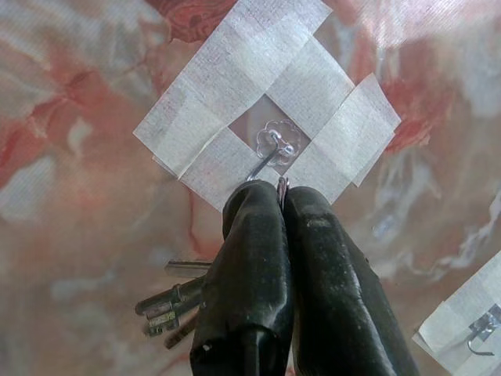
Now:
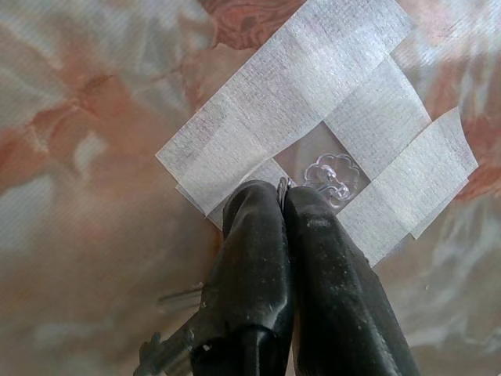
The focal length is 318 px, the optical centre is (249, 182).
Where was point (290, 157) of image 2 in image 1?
[242, 126]
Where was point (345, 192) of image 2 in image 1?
[291, 150]
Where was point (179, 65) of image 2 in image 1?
[144, 58]
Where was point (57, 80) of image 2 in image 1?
[48, 78]
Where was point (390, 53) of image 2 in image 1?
[313, 34]
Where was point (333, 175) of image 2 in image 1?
[279, 137]
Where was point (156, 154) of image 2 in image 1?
[133, 132]
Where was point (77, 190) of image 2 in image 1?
[72, 166]
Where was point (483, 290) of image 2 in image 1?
[422, 227]
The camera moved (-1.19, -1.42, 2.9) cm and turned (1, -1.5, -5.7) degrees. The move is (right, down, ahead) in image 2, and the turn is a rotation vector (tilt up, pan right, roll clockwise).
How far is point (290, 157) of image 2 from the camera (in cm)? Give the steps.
Same point in image 1: (242, 126)
Lens distortion: small
With the camera's turn undone = (242, 126) rotated by (-1, 1.5, 5.7) degrees = (256, 132)
Parallax in x = 256 - 290 = -34 px
Pixels from centre = 256 - 249 = 7 px
Depth = (focal length * move right - pixels from centre * move ahead) / parallax = (318 * (-1.19) - 7 * 2.9) / (-34) = (-378.42 - 20.3) / (-34) = -398.72 / (-34) = 11.7 cm
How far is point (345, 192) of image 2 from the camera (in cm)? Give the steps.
Same point in image 1: (291, 150)
Lens distortion: small
With the camera's turn undone = (291, 150) rotated by (-1, 1.5, 5.7) degrees = (302, 160)
Parallax in x = 302 - 345 = -43 px
Pixels from centre = 302 - 249 = 53 px
Depth = (focal length * move right - pixels from centre * move ahead) / parallax = (318 * (-1.19) - 53 * 2.9) / (-43) = (-378.42 - 153.7) / (-43) = -532.12 / (-43) = 12.4 cm
